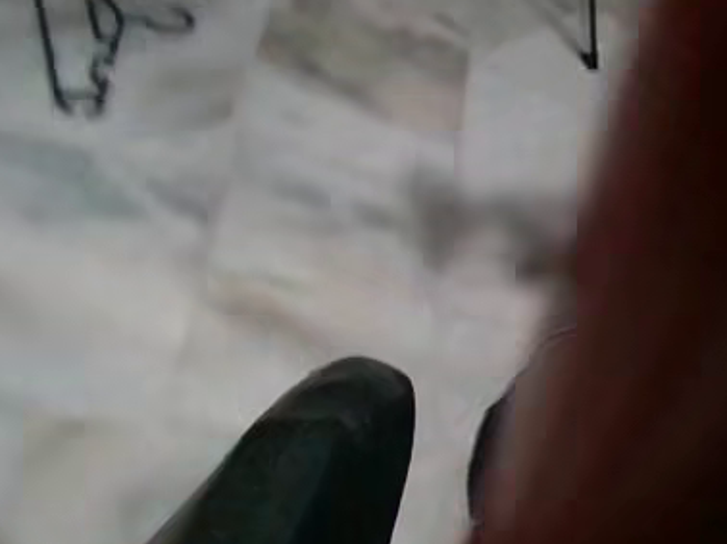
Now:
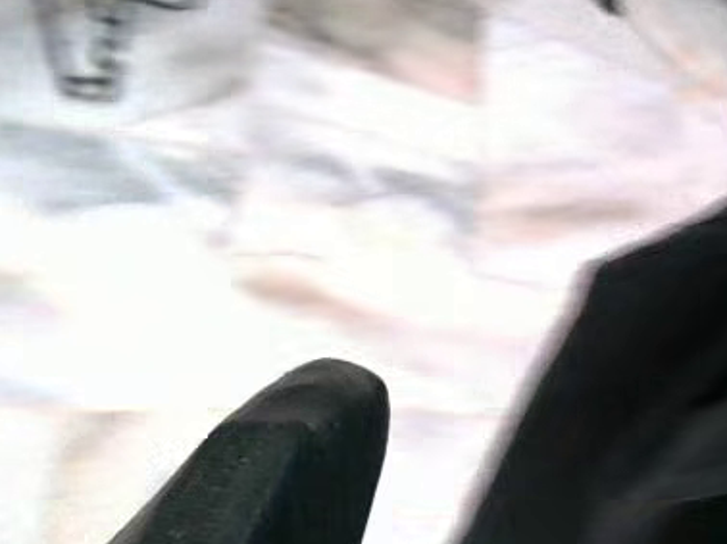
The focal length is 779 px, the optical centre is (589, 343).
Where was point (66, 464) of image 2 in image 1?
[29, 464]
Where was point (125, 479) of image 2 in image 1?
[85, 482]
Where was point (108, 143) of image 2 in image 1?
[96, 158]
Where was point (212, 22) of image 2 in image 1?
[207, 48]
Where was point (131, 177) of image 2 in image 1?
[115, 193]
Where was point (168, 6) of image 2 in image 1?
[166, 30]
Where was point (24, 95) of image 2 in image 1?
[18, 106]
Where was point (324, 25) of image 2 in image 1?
[314, 60]
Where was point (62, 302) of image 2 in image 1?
[38, 308]
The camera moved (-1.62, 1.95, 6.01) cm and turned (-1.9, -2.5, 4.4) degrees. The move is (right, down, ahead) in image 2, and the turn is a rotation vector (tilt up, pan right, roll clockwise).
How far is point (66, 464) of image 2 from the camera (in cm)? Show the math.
In image 1: (29, 464)
Lens distortion: too large to triangulate
Estimated depth ≈ 70.1 cm
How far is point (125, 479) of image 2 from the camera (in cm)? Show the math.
In image 1: (85, 482)
Lens distortion: small
Corrected for the turn = (85, 482) rotated by (1.9, 2.5, -4.4) degrees = (145, 488)
Parallax in x = 145 − 125 = 20 px
Pixels from centre = 145 − 589 = -444 px
Depth = (focal length × move right − pixels from centre × move ahead) / parallax = (779 × (-1.62) − (-444) × 6.01) / 20 = (-1261.98 − (-2668.44)) / 20 = 1406.46 / 20 = 70.3 cm
